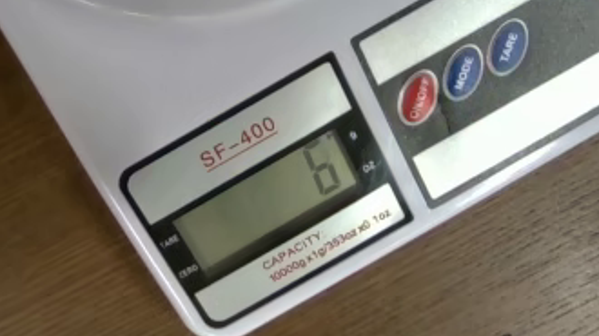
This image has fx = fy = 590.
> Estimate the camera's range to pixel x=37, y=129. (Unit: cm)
About 17.0 cm.
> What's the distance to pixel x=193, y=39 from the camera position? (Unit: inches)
About 6.0 in.
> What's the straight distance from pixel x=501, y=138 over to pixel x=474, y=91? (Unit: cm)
About 1.7 cm.
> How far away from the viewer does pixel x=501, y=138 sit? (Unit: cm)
About 18.2 cm.
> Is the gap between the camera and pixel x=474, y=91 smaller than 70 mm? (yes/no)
No.
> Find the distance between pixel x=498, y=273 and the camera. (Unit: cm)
About 20.6 cm.
